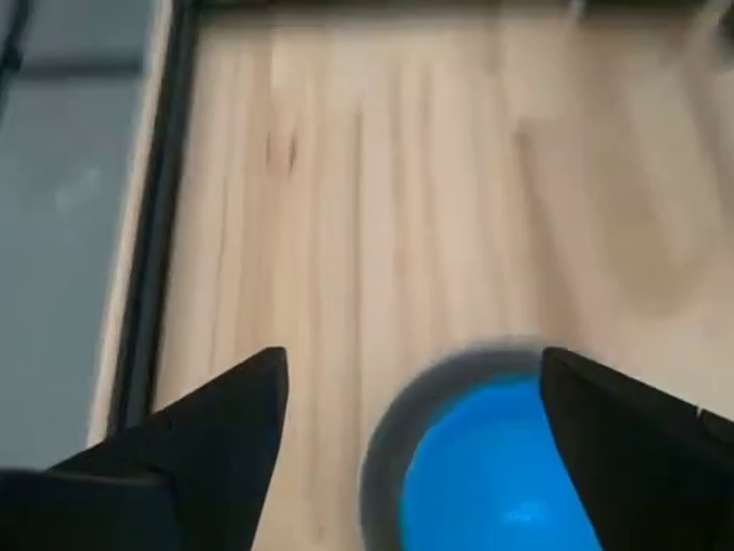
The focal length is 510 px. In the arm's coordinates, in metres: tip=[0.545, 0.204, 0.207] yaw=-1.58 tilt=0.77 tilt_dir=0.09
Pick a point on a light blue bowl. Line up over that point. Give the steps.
Light blue bowl: at (495, 468)
Where the gripper would land: (423, 450)
Gap right in the image ≈ 0.037 m
Gap up in the image ≈ -0.007 m
Image right, in the arm's axes = (cos(yaw), sin(yaw)) = (cos(-1.58), sin(-1.58)) = (-0.009, -1.000)
Image up, in the arm's axes = (-sin(yaw), cos(yaw)) = (1.000, -0.009)
Move = gap right × image right + gap up × image up = 0.037 × (-0.009, -1.000) + (-0.007) × (1.000, -0.009) = (-0.007, -0.037) m
Goal = tip + move = (0.545, 0.204) + (-0.007, -0.037) = (0.538, 0.167) m
Length of the move = √((-0.007)² + (-0.037)²) = 0.038 m
Lined up before the move (within 0.02 m)? 0.038 ≥ 0.02, so no
